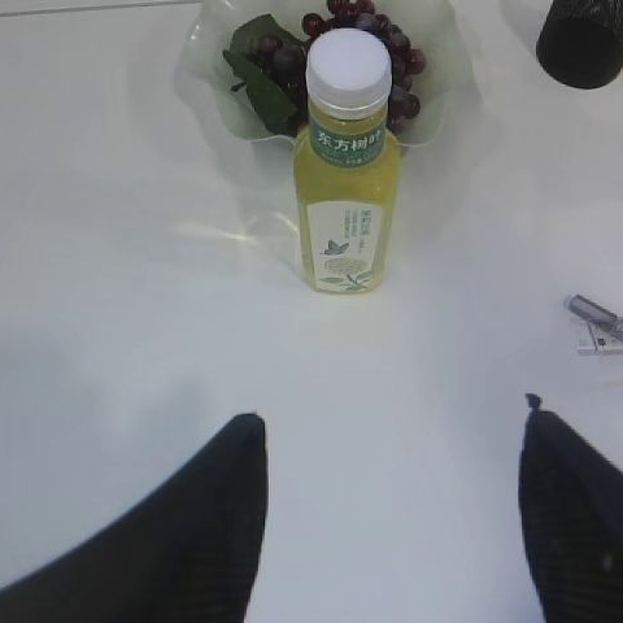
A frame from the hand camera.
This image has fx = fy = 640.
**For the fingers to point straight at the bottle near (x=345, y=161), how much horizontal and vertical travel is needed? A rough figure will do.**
Move 2 cm left and 2 cm up.

